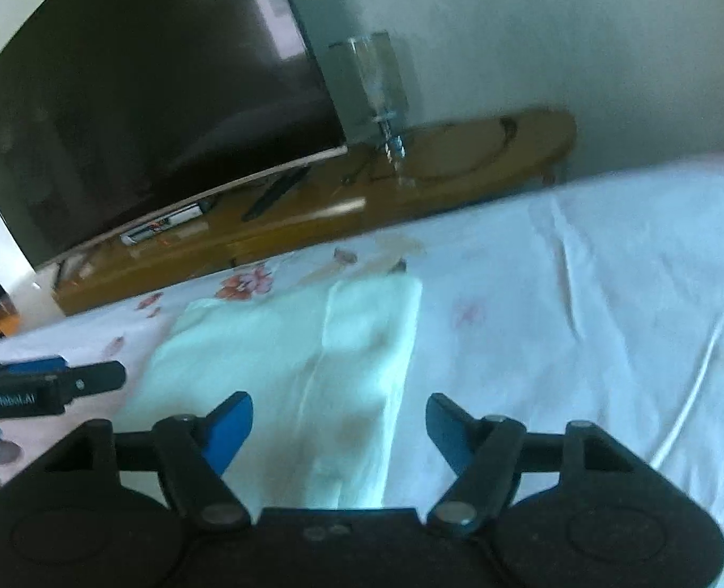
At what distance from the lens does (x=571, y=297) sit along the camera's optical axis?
232 mm

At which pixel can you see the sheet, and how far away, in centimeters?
(616, 307), 21.2 centimeters

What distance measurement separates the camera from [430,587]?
4.1 centimetres

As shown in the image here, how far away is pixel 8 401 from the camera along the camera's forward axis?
0.137 meters

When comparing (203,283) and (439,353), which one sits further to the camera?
(203,283)

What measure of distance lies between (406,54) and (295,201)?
460 millimetres

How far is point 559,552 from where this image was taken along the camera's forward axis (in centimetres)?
4.3

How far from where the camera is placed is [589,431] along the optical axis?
80mm

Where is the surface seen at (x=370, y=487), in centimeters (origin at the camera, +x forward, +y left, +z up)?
(16.6, -0.5, -8.8)

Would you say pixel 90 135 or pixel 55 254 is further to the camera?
pixel 55 254

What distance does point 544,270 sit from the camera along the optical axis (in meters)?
0.263

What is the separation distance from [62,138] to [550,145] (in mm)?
1125

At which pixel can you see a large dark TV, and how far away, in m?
(138,95), 0.685 m

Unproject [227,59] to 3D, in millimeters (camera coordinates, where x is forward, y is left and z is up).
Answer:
(642, 253, 456)

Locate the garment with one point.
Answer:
(287, 360)

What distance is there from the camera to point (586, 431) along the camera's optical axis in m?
0.080

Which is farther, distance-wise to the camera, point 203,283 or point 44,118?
point 44,118

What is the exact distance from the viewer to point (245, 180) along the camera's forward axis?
31.71 inches

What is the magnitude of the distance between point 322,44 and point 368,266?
768 millimetres

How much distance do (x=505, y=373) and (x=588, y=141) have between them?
3.123 feet
